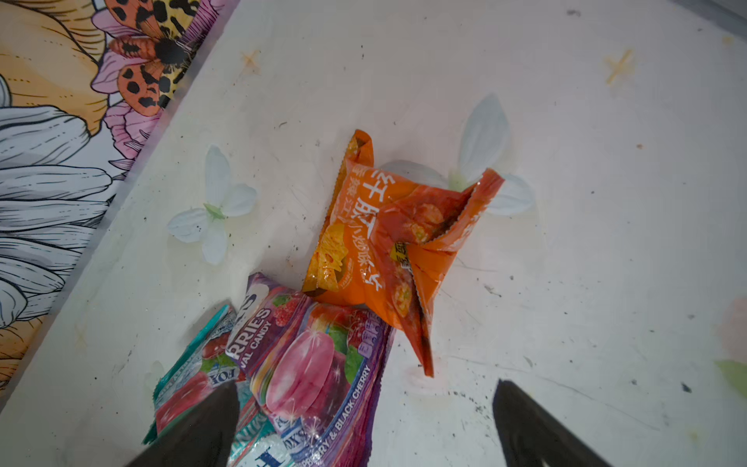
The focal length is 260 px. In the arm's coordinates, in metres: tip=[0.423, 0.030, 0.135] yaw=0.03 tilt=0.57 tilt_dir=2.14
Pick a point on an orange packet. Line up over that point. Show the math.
Orange packet: pixel (398, 226)
Where the gripper would land: (411, 316)
Gap right in the picture ≈ 0.004 m
Gap up in the picture ≈ 0.061 m
Picture right, in the arm's axes = (cos(yaw), sin(yaw)) = (cos(0.03), sin(0.03)) = (1.000, 0.030)
Picture up, in the arm's axes = (-sin(yaw), cos(yaw)) = (-0.030, 1.000)
Move = gap right * picture right + gap up * picture up = 0.004 * (1.000, 0.030) + 0.061 * (-0.030, 1.000) = (0.002, 0.061) m
Target = tip + move = (0.423, 0.030) + (0.002, 0.061) = (0.425, 0.091) m
Distance to move = sqrt(0.002^2 + 0.061^2) = 0.061 m
Lined up before the move (within 0.02 m)? 0.061 >= 0.02, so no
